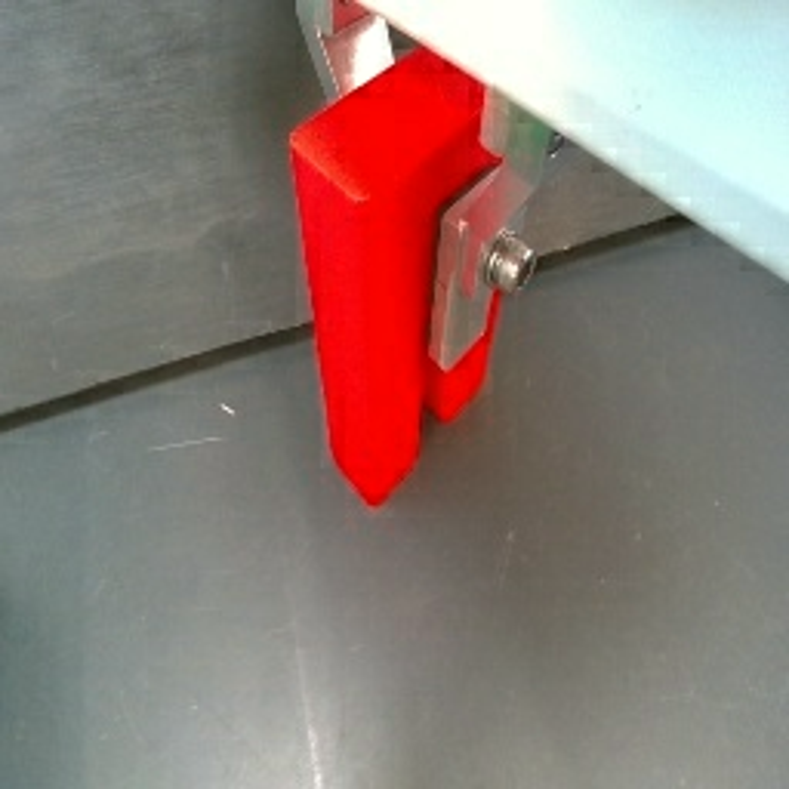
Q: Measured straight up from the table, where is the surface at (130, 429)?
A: It's 0.0 centimetres up.
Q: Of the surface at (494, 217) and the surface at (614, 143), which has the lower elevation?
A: The surface at (494, 217) is lower.
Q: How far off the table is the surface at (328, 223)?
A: It's 8.4 centimetres up.
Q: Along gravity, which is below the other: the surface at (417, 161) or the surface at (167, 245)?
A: It's the surface at (167, 245).
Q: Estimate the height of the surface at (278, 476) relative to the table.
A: Its height is 0.0 centimetres.
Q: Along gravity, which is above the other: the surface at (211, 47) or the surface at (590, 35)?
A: It's the surface at (590, 35).
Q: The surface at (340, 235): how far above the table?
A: It's 8.3 centimetres up.
